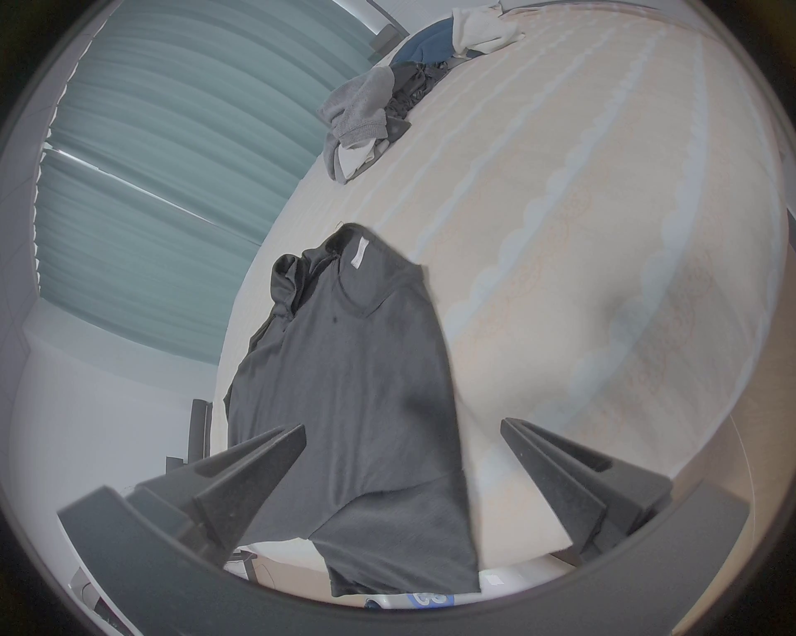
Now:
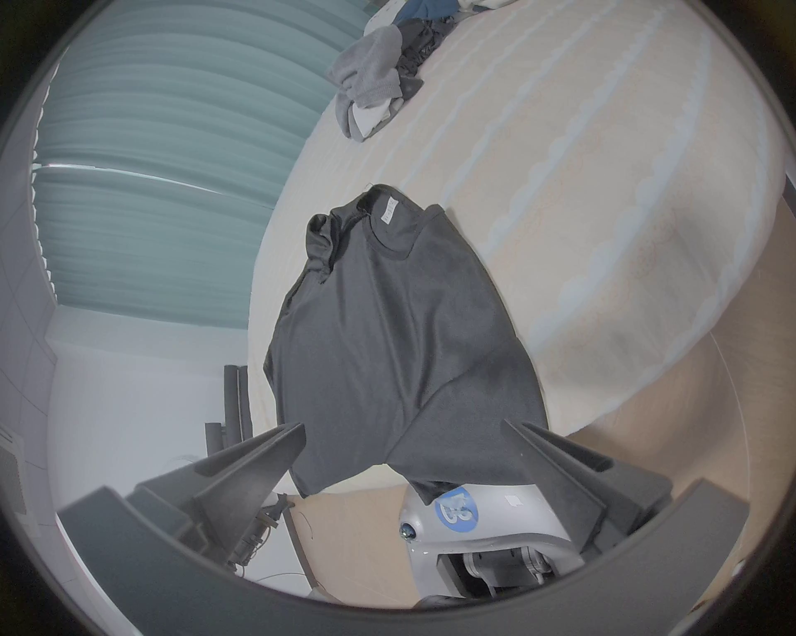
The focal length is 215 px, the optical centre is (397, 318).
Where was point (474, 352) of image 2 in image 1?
[445, 449]
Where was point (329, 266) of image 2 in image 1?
[292, 312]
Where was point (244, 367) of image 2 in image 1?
[210, 404]
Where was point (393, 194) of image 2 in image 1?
[365, 234]
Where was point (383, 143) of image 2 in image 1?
[364, 185]
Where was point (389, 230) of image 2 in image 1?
[356, 277]
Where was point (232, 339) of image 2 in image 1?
[203, 373]
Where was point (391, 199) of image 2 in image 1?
[362, 239]
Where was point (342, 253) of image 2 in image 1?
[306, 299]
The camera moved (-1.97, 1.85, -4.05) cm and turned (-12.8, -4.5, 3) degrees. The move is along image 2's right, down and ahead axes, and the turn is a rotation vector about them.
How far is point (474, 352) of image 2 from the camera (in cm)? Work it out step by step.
Match in image 1: (445, 449)
Lens distortion: too large to triangulate
Depth by eye ≈ 15.0 cm
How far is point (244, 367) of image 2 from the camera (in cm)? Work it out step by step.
Match in image 1: (210, 404)
Lens distortion: too large to triangulate
Depth by eye ≈ 208.9 cm
